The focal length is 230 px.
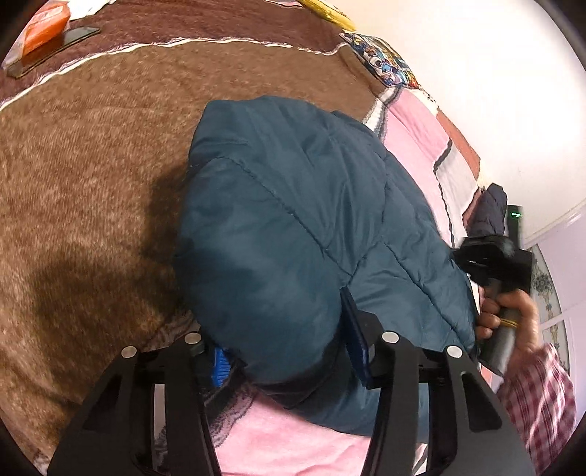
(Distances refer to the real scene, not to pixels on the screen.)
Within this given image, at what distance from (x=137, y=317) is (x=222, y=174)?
0.084 meters

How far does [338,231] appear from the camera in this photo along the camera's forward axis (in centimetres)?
12.3

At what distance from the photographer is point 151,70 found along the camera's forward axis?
0.143 meters

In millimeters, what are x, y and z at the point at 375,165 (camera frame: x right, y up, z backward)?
(72, 63, -175)

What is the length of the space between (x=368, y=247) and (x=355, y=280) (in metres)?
0.024

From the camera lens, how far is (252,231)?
3.29 inches

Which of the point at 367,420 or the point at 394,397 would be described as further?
the point at 367,420

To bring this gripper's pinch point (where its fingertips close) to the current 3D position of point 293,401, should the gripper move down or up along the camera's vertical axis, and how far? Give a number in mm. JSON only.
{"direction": "down", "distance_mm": 40}

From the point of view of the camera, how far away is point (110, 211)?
100 millimetres

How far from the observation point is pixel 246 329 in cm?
7.5

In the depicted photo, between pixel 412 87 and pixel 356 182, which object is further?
pixel 412 87

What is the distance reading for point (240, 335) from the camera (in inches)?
2.94

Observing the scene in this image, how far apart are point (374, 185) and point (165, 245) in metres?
0.144

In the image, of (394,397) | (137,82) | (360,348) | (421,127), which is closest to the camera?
(394,397)

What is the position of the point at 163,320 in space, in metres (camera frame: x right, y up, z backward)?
(-0.067, -0.042, -0.101)

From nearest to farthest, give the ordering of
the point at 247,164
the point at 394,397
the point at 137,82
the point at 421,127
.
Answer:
the point at 394,397
the point at 247,164
the point at 137,82
the point at 421,127

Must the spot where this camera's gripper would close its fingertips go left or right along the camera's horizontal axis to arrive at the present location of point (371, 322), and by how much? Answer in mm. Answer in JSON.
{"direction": "right", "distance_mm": 34}

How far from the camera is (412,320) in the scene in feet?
0.421

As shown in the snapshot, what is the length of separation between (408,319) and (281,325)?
0.095 m

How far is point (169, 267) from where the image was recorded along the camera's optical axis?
11.2 centimetres

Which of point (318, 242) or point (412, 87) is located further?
point (412, 87)

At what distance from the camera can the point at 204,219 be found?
77 mm

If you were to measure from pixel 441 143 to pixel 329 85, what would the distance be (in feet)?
2.548

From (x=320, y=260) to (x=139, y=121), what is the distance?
6.47 inches

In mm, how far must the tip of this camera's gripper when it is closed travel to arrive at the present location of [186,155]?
121

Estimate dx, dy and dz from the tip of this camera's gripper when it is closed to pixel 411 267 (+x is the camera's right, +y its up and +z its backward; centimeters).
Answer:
(8.7, 1.5, -1.4)

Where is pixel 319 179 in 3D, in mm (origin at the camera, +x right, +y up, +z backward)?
(16, 34, -124)
